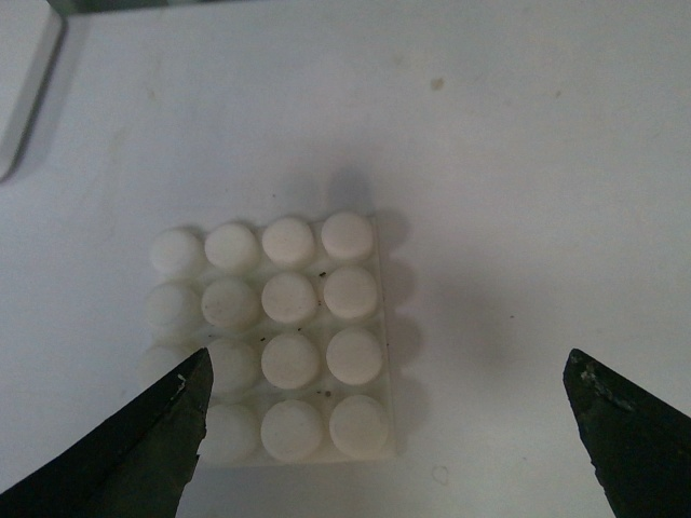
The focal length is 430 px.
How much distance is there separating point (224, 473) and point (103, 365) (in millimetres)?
91

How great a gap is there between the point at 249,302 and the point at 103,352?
94 mm

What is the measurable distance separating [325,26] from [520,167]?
0.177 m

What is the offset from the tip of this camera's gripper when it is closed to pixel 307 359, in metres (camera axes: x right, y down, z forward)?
(-0.026, 0.023, 0.103)

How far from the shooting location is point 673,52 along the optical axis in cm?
26.7

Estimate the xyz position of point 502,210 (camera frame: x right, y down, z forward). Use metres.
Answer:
(0.088, -0.030, 0.240)

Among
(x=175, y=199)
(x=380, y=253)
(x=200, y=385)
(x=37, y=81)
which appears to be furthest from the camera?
(x=37, y=81)

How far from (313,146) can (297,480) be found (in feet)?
0.628

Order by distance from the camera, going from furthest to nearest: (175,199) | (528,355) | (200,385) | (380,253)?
(175,199)
(380,253)
(528,355)
(200,385)

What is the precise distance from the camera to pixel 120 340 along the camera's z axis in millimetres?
241

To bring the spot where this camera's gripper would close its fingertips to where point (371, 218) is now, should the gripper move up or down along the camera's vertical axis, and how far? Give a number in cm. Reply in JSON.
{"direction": "up", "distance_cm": 4.9}

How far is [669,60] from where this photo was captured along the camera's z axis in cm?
26.4

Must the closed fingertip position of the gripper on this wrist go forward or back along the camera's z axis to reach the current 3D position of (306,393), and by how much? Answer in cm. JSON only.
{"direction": "forward", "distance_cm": 10.3}

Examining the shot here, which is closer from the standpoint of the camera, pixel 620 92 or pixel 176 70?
pixel 620 92

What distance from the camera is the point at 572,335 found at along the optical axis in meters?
0.211

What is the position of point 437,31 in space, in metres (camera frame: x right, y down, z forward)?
(0.064, -0.162, 0.296)

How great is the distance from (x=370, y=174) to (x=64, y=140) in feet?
0.723

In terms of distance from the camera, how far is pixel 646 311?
0.211m

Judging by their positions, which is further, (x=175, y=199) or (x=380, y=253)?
(x=175, y=199)

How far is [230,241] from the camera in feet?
0.771

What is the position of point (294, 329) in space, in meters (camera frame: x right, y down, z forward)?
(-0.026, 0.033, 0.219)

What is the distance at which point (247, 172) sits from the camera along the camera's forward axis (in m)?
0.272

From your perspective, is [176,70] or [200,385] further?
[176,70]

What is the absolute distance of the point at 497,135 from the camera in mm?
259

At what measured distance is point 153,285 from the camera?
252mm

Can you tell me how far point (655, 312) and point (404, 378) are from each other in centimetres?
12.9

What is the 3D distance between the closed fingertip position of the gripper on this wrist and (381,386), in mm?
107
